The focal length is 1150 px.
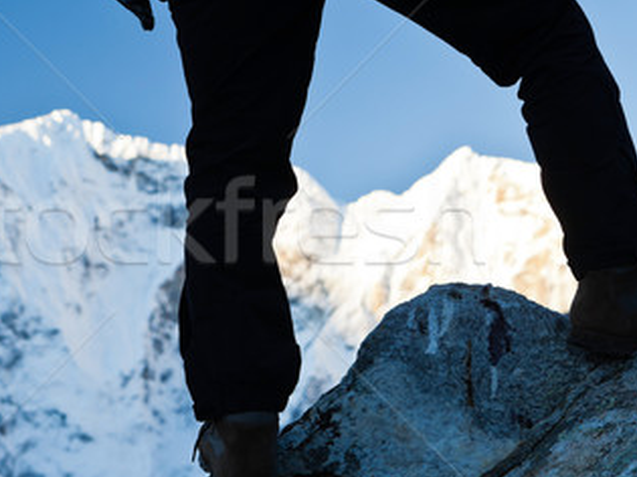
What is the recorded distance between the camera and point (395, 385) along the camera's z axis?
11.4 ft

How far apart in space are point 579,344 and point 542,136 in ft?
2.04

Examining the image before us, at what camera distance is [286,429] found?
11.4 feet

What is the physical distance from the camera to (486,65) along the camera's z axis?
3.16 m

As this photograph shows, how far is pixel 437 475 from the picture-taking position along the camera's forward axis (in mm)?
3150

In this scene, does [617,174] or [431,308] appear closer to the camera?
[617,174]

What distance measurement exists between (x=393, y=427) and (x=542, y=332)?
0.54 metres

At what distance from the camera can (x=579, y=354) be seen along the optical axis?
3.37m

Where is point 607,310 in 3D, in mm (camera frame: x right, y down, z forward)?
(759, 189, 3138)

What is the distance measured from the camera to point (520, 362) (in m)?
3.43

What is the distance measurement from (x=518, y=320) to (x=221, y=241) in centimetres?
105

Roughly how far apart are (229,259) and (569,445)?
0.97 m

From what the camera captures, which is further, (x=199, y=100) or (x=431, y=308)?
(x=431, y=308)

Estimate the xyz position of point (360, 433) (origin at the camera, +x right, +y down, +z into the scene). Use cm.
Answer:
(12, 56, 334)

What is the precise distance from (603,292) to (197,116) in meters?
1.17

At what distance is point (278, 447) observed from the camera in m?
3.19

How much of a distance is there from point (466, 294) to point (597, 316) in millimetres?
563

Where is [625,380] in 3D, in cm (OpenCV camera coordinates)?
(80, 37, 311)

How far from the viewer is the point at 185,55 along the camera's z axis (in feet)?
10.2

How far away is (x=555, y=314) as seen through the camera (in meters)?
3.58
